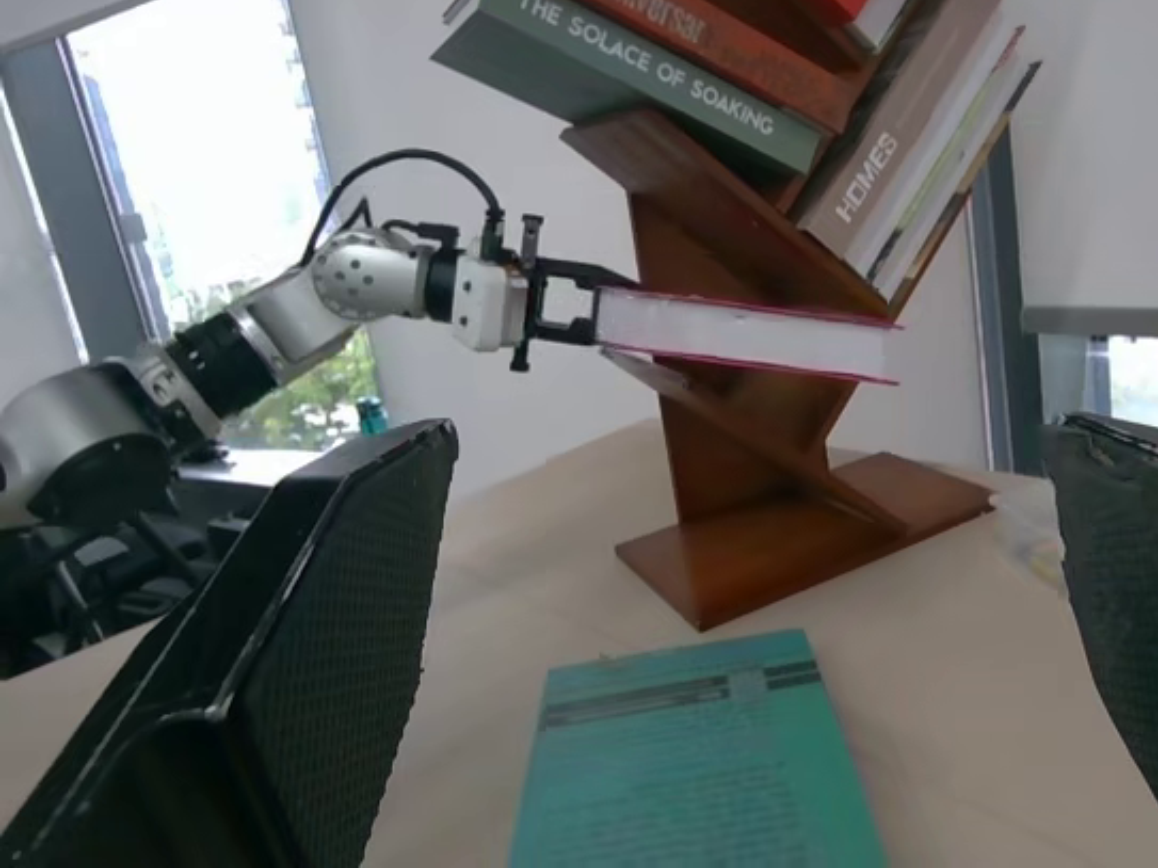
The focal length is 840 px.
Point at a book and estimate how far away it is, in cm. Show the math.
Location: (679, 756)
Endpoints: (532, 748), (847, 748)
Size in pixels = 847 - 532 = 315 px
Physical size ≈ 14.7 cm
Distance = focal length × physical size / size in pixels = 840 × 14.7 / 315 = 39.2 cm
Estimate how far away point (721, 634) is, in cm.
51.4
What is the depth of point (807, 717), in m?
0.390
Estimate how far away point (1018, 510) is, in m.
0.618
